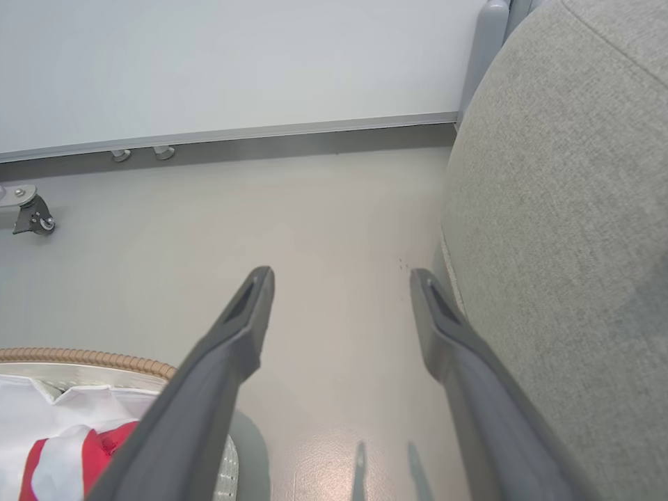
[request] how far away is the seat at <580, 209> from the camera in this shot
(Unit: metres) Round it.
[reply] roughly 0.16 m
[request] how far away is the surface at <221, 264> from the camera in this shot
(Unit: metres) Round it.
[reply] roughly 0.51 m
[request] how far away is the surface at <183, 376> from the camera in this shot
(Unit: metres) Round it.
[reply] roughly 0.07 m
[request] how far away is the surface at <283, 214> from the camera in this shot
(Unit: metres) Round it.
[reply] roughly 0.56 m
[request] how far away is the surface at <472, 181> from the camera in this shot
(Unit: metres) Round it.
[reply] roughly 0.27 m
[request] how far away is the surface at <3, 40> from the camera in this shot
(Unit: metres) Round it.
[reply] roughly 0.45 m
[request] please estimate depth for the surface at <371, 57>
(Unit: metres) Round it.
[reply] roughly 0.49 m
